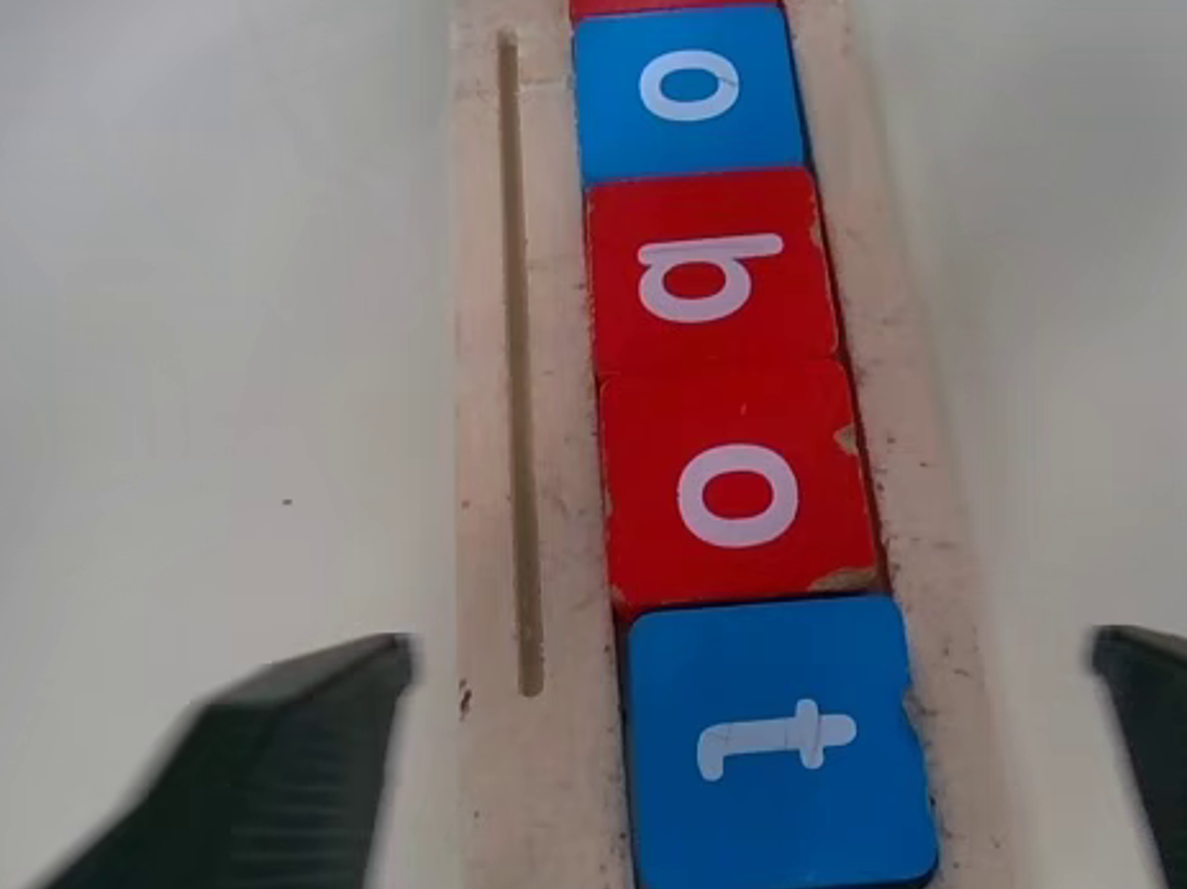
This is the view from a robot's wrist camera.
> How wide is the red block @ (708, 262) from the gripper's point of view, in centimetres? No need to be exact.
Around 3cm.
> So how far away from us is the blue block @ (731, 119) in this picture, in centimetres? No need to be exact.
Around 15cm.
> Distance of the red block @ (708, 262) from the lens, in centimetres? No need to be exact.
Around 14cm.
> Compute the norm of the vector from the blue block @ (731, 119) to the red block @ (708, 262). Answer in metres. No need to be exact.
Around 0.03m.
